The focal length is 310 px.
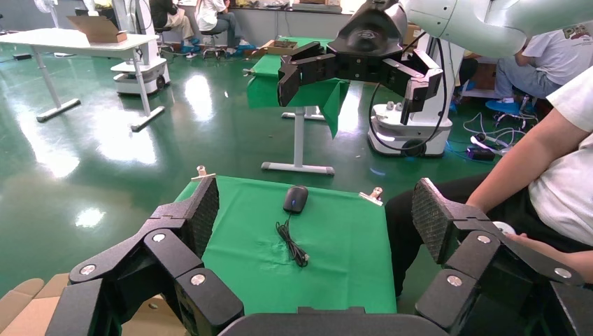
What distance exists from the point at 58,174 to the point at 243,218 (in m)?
2.15

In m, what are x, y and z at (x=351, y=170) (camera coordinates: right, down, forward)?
(0.435, -0.010, 2.451)

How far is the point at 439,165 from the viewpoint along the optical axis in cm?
258.5

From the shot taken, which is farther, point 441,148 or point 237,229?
point 441,148

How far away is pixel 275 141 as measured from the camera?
110.25 inches

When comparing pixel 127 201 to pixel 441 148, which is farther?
pixel 441 148

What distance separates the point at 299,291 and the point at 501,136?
315.6 centimetres

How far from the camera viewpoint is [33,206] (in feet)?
6.33

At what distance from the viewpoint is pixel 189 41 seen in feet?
16.51

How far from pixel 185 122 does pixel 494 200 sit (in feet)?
9.30

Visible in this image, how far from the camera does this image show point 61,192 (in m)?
2.06

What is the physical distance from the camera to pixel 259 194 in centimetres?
90.1

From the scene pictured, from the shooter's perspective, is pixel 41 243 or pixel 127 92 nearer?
pixel 41 243

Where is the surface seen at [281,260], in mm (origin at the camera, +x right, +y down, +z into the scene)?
(-37, 206, 705)

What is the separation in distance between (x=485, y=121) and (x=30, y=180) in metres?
4.16

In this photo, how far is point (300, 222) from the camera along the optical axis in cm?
81.5

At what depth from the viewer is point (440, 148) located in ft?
8.60

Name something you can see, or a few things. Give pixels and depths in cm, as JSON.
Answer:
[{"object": "mouse", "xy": [296, 198], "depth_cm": 87.3}, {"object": "seated person", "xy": [552, 161], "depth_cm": 67.3}]
